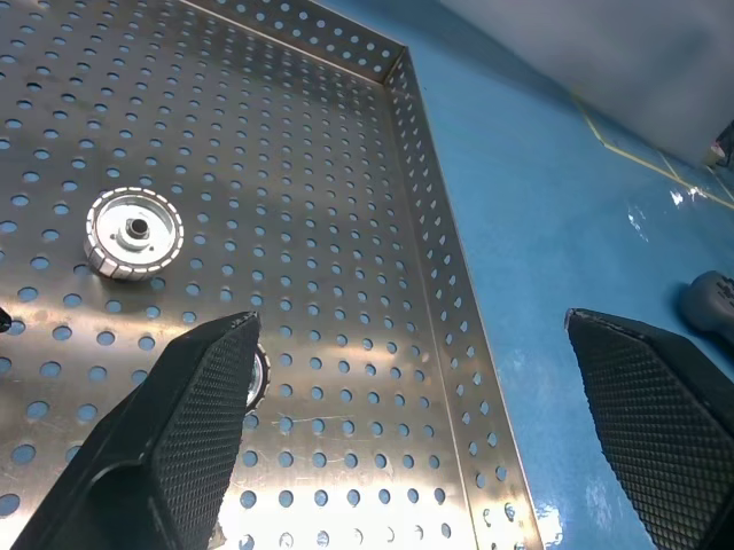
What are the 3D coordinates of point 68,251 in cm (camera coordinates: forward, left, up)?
(19.6, 12.9, 1.0)

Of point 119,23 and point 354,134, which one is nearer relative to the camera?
point 119,23

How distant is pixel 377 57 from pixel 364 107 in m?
0.055

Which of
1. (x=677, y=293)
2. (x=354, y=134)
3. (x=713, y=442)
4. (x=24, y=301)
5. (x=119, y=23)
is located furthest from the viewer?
(x=677, y=293)

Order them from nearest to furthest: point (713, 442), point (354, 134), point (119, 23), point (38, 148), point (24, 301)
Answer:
point (713, 442)
point (24, 301)
point (38, 148)
point (119, 23)
point (354, 134)

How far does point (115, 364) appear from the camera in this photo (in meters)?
0.181

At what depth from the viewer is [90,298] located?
19.1 centimetres

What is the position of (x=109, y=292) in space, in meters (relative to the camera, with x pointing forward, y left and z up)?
(0.196, 0.110, -0.008)

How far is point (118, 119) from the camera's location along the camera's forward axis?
0.821 ft

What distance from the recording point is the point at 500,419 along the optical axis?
23.8 centimetres

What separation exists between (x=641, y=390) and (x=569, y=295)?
1.389 ft

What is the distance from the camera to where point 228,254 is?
0.778 ft

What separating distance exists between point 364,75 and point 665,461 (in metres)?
0.408

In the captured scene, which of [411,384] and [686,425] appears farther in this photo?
[411,384]

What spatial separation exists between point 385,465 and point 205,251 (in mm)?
140

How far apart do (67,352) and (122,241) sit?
0.160ft

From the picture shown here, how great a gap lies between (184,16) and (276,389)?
0.289m

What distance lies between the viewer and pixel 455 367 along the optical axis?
0.869 feet

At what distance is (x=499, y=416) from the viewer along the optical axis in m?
0.239

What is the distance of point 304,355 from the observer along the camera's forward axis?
22.7 cm

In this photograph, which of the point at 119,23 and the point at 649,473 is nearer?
the point at 649,473

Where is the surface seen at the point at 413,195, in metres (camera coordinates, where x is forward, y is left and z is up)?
(0.340, -0.039, 0.060)

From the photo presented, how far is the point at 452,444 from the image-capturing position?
0.243m
